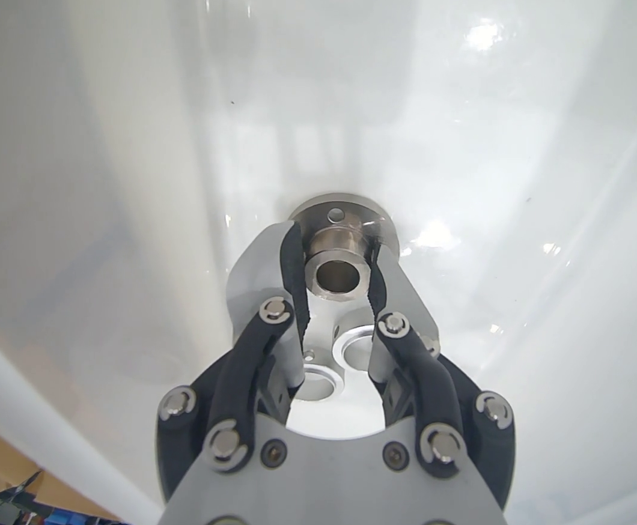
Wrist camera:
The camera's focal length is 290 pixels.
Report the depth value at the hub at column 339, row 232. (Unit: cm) About 12.4 cm.
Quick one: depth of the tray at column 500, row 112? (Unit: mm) Roughly 100 mm from the viewpoint.
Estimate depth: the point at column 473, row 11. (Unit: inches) It's about 3.3 in away.
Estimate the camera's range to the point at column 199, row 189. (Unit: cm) The camera is 13.0 cm from the point at column 199, row 189.
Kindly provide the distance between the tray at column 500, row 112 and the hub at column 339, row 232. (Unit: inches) Close to 3.1 in.
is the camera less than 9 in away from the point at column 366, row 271 Yes
